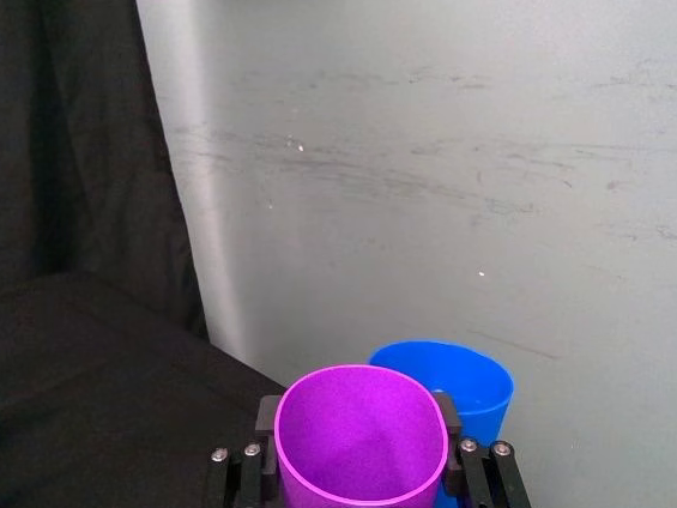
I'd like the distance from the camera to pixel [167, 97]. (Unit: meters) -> Around 0.945 m
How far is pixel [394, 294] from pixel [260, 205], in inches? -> Around 12.3 in
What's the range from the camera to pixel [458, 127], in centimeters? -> Around 58.9 cm
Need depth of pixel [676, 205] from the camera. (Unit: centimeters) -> Around 47.1 cm
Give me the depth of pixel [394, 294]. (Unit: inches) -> Around 29.1 in
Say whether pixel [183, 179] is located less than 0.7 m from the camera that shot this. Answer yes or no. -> No
